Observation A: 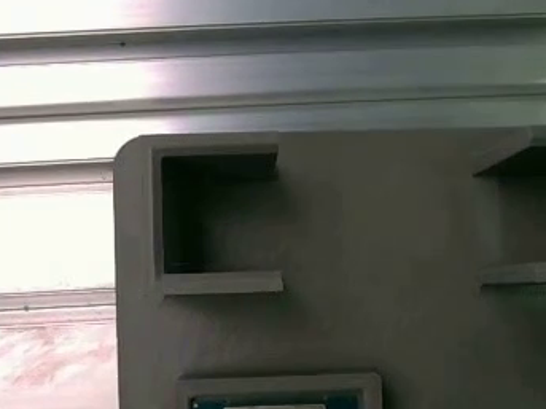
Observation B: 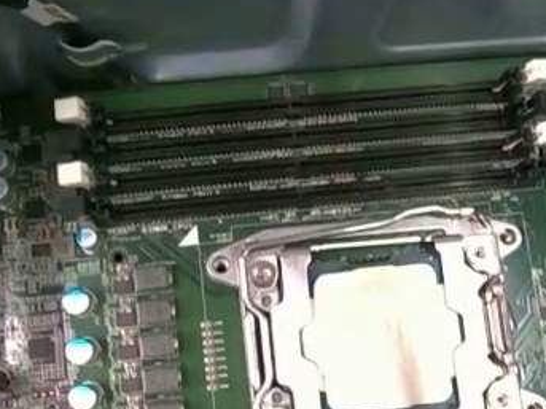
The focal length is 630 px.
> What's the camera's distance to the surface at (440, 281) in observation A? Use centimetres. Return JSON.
{"value_cm": 18.8}
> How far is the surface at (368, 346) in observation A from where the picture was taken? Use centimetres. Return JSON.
{"value_cm": 18.5}
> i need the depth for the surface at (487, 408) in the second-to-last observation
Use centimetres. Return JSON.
{"value_cm": 18.4}
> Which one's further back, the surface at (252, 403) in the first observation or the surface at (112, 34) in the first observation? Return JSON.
{"value": "surface at (112, 34) in the first observation"}
